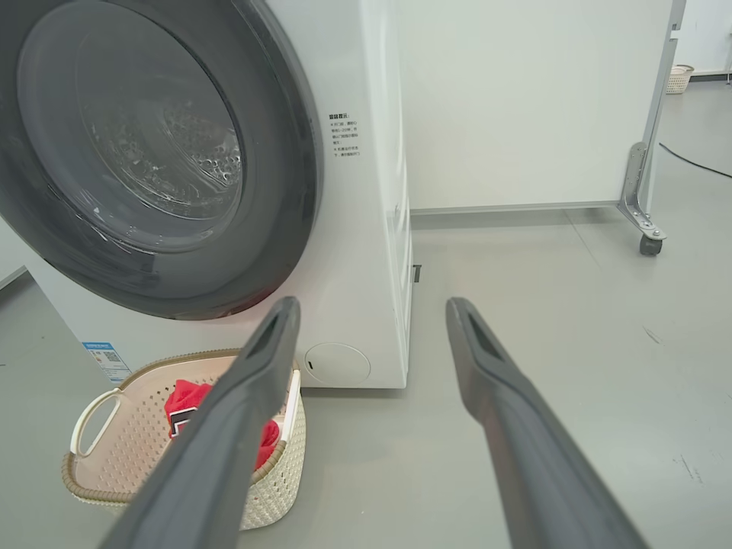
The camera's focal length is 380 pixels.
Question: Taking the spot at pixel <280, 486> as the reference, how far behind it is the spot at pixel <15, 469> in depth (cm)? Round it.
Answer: 14

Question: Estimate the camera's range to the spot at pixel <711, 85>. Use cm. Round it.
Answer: 236

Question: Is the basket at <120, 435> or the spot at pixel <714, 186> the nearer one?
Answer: basket at <120, 435>

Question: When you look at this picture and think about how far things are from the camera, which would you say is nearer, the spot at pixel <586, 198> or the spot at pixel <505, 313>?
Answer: spot at pixel <505, 313>

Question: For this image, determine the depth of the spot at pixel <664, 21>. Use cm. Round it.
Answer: 78

